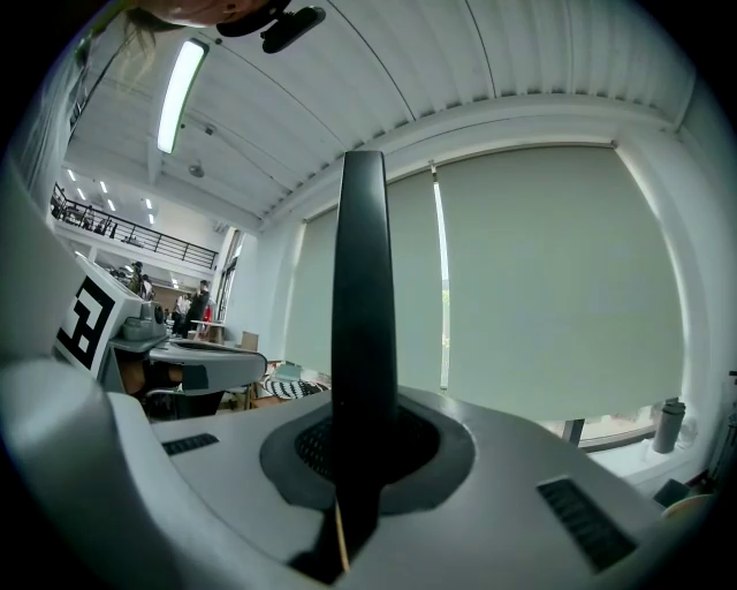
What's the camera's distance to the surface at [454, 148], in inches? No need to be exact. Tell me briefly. Looking through the camera, the surface at [454, 148] is about 44 in away.
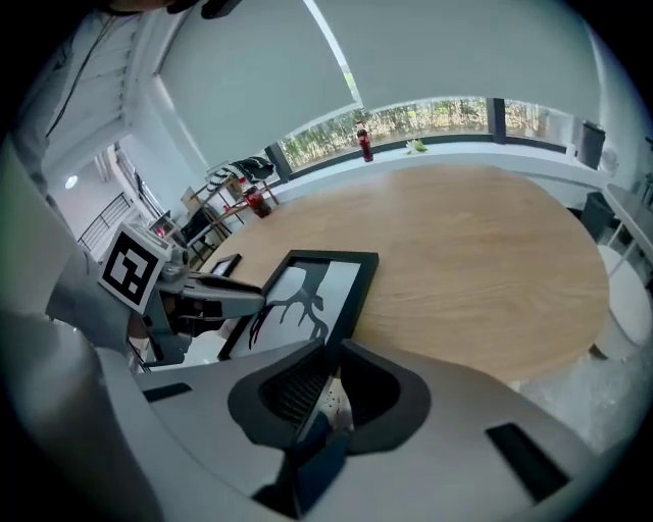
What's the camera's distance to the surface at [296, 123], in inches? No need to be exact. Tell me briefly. Looking through the camera, the surface at [296, 123] is about 35 in away.
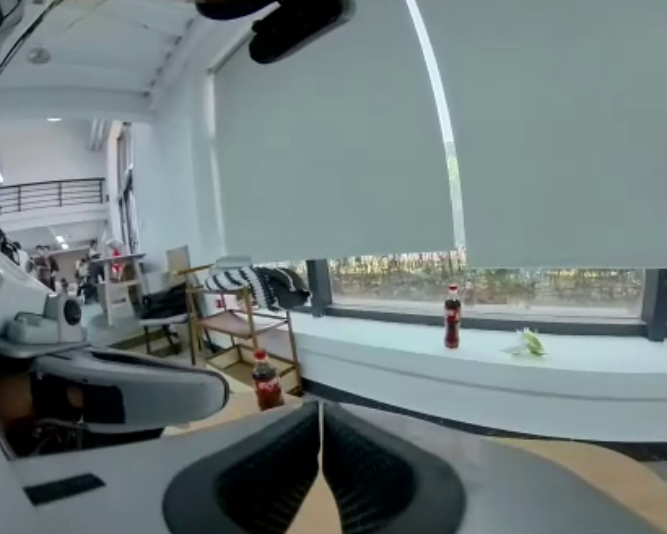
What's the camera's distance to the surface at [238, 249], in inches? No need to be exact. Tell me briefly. Looking through the camera, the surface at [238, 249] is about 75 in away.
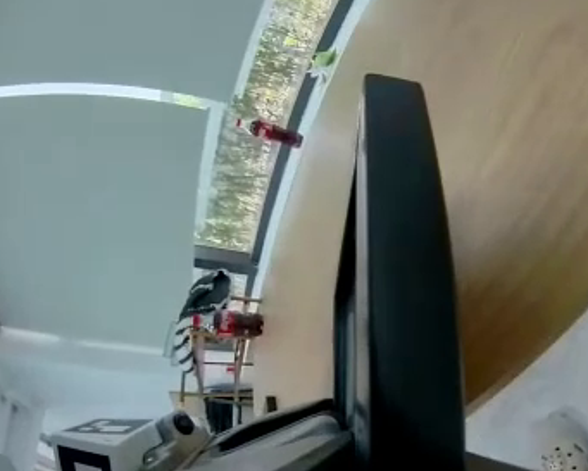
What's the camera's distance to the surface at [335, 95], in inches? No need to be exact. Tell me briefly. Looking through the camera, the surface at [335, 95] is about 17 in away.
